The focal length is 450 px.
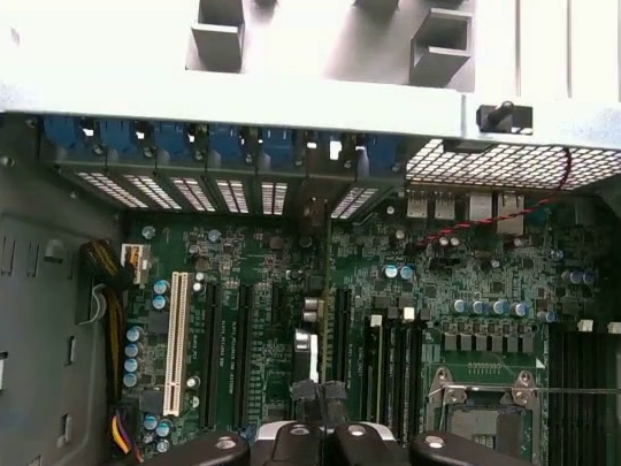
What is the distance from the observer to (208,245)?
290 millimetres

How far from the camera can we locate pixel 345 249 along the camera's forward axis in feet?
0.98

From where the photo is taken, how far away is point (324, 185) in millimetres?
204

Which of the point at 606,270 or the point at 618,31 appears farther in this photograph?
the point at 618,31

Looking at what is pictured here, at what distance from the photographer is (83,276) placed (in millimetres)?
231

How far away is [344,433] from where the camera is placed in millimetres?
111

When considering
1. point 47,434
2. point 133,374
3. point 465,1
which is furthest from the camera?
point 465,1

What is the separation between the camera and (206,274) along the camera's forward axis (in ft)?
0.94

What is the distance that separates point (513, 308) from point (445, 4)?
0.754 ft

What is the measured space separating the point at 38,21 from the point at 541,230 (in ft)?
1.25

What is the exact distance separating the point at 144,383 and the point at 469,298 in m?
0.22

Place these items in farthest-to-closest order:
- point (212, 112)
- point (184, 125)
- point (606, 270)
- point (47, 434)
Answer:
1. point (606, 270)
2. point (47, 434)
3. point (184, 125)
4. point (212, 112)

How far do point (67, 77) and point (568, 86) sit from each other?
34.7 centimetres

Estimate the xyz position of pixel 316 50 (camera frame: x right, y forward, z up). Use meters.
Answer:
(0.004, 0.333, 0.132)

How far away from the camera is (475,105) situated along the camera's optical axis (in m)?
0.16

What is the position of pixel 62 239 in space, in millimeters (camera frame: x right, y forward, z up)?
(-116, 207, -3)

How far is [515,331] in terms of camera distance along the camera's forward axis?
11.77 inches

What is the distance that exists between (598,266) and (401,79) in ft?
0.62

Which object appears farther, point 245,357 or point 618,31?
point 618,31

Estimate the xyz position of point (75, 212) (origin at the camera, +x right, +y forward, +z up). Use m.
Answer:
(-0.116, 0.219, 0.010)

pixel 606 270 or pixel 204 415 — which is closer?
pixel 204 415

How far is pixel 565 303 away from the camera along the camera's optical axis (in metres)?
0.30

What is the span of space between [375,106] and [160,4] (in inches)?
10.01
